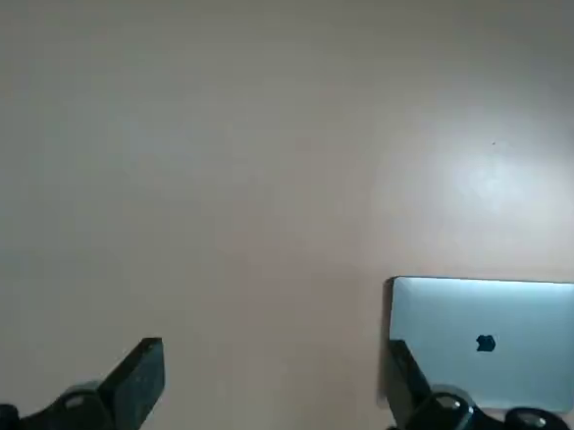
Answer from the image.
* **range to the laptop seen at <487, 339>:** 578 mm
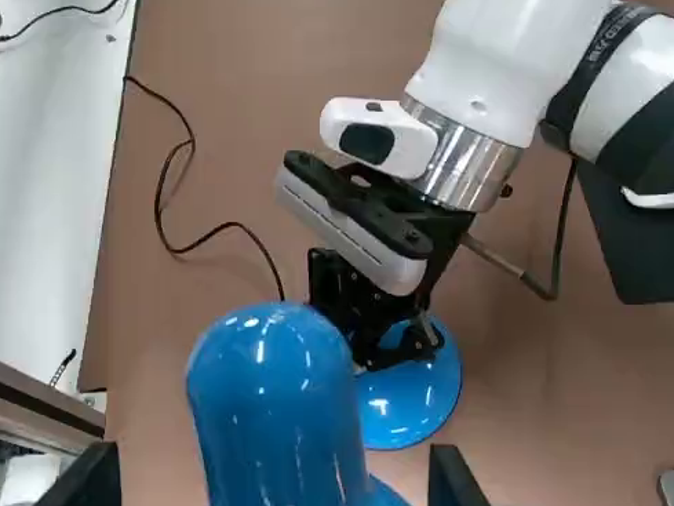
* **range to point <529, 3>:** 289 mm
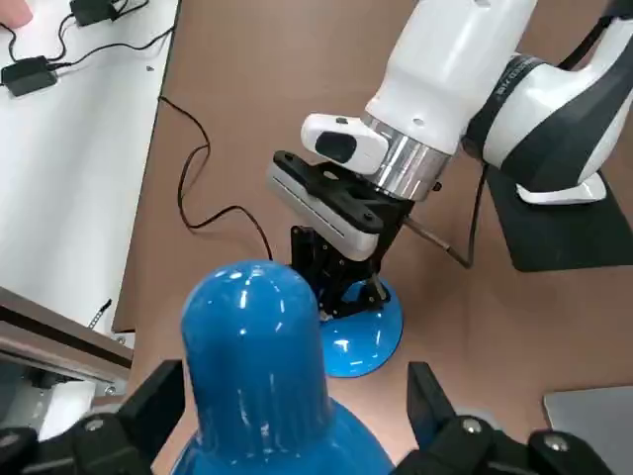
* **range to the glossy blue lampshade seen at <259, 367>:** 128 mm
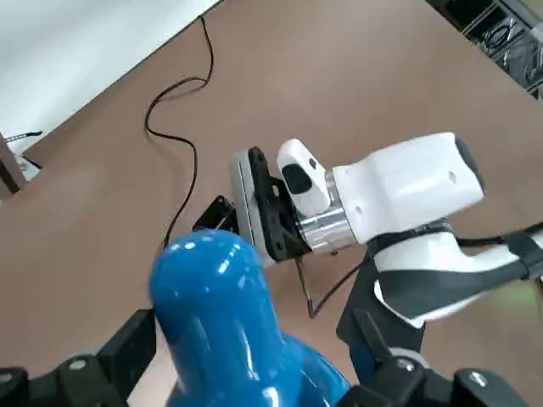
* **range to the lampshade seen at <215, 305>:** 123 mm
